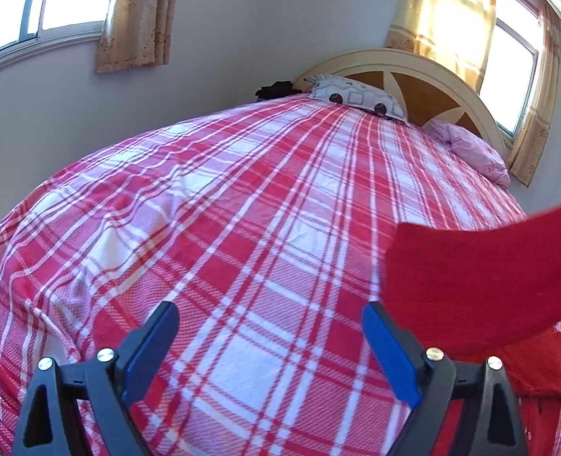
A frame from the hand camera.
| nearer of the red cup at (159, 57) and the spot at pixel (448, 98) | Not in this picture. |
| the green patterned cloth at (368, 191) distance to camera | Not in frame. |
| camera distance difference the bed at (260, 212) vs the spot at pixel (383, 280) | 41 mm. |
